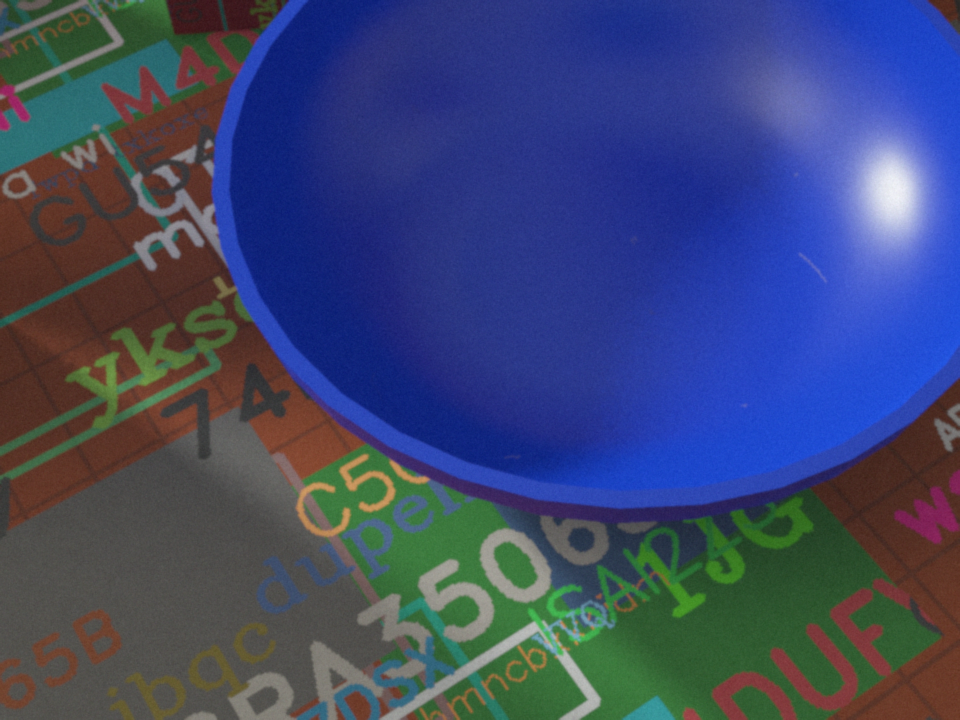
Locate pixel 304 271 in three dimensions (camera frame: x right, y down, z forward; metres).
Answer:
(-0.033, -0.017, 0.268)

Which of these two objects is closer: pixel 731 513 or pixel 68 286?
pixel 731 513

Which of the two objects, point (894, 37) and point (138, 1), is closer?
point (894, 37)

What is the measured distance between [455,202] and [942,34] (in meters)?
0.10

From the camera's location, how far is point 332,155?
0.937ft

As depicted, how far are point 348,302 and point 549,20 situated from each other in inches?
3.19

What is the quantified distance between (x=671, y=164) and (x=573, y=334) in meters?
0.05

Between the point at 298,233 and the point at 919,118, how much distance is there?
0.12m

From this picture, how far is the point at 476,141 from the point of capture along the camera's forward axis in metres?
0.30

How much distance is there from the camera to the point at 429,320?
0.28 m

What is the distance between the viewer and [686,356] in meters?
0.27

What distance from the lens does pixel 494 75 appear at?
30.4 centimetres

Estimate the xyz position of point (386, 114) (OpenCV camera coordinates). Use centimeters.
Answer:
(-1.9, -5.1, 29.4)

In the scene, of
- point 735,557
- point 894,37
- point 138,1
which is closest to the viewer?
point 735,557

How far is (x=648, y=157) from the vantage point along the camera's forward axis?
30.0cm

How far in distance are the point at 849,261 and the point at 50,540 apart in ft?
0.53

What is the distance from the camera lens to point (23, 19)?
33.0 cm

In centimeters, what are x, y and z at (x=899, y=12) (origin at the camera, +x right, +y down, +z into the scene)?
(8.2, -6.8, 27.7)

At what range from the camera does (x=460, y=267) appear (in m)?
0.28

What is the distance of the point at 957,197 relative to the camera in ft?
0.87

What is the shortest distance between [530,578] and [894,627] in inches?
2.52

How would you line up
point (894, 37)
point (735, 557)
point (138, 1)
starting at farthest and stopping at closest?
point (138, 1) → point (894, 37) → point (735, 557)

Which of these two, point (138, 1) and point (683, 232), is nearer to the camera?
point (683, 232)
